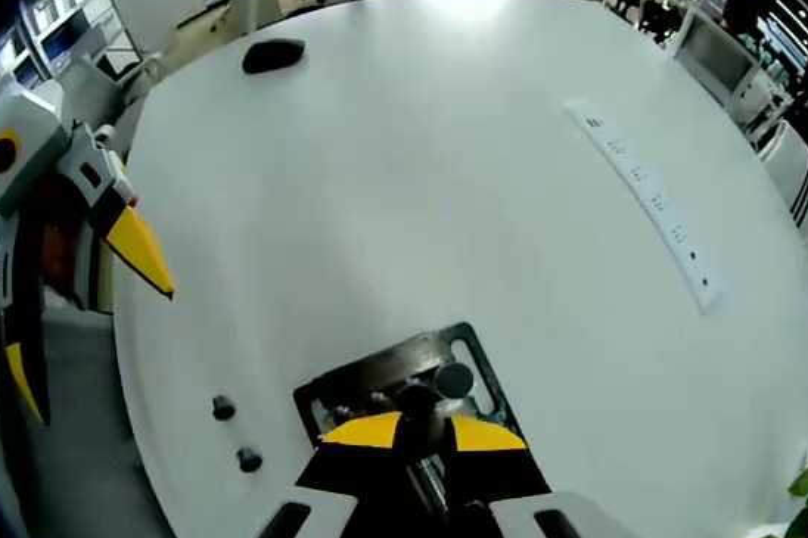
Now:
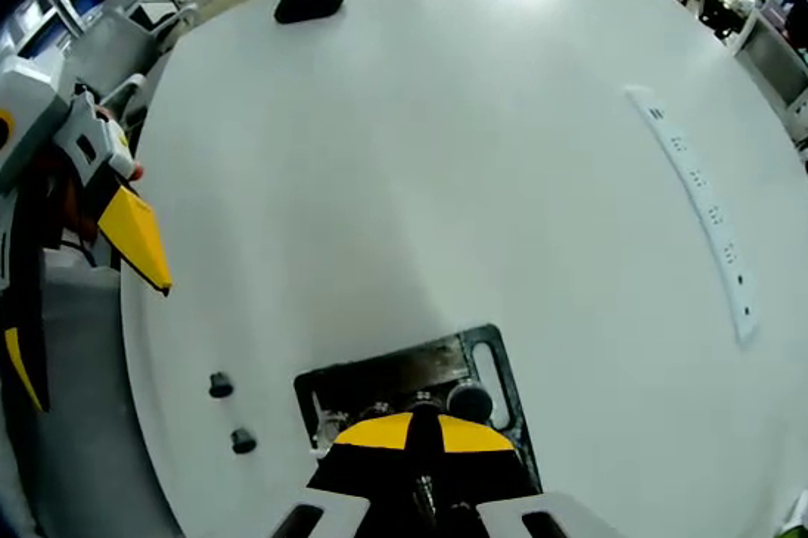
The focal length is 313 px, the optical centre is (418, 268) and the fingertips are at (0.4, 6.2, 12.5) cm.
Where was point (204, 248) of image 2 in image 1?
[192, 281]
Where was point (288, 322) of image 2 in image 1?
[279, 341]
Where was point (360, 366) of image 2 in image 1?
[351, 363]
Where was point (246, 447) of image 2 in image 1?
[253, 464]
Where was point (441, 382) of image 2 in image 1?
[426, 369]
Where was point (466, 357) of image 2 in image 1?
[445, 349]
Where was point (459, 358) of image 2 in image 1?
[438, 347]
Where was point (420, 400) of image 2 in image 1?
[410, 383]
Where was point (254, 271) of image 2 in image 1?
[242, 299]
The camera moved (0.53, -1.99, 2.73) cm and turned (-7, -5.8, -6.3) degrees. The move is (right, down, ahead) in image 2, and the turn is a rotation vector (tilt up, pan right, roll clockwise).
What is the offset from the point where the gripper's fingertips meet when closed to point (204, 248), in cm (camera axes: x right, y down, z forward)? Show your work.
Match in image 1: (192, 281)
Lens distortion: too large to triangulate
Estimated depth ≈ 21.6 cm
Right of the camera ≈ -17.8 cm
Down from the camera ≈ -1.7 cm
Offset = (right, down, depth) − fingertips = (-17.8, -1.7, 21.6) − (0.4, 6.2, 12.5) = (-18.2, -7.9, 9.1) cm
Between the fingers? no
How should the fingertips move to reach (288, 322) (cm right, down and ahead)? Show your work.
Match in image 1: (279, 341)
Lens distortion: small
Corrected for the turn = (279, 341) rotated by (7, 5.8, 6.3) degrees = (313, 287)
Disparity in y = 287 − 322 = -35 px
Pixels from centre = 287 − 268 = 19 px
Depth = (focal length × move down − pixels from centre × move ahead) / disparity = (313 × (-1.99) − 19 × 2.73) / (-35) = (-622.87 − 51.87) / (-35) = -674.74 / (-35) = 19.3 cm
Right of the camera ≈ -8.6 cm
Down from the camera ≈ 3.6 cm
Offset = (right, down, depth) − fingertips = (-8.6, 3.6, 19.3) − (0.4, 6.2, 12.5) = (-9.0, -2.6, 6.8) cm
Between the fingers? no
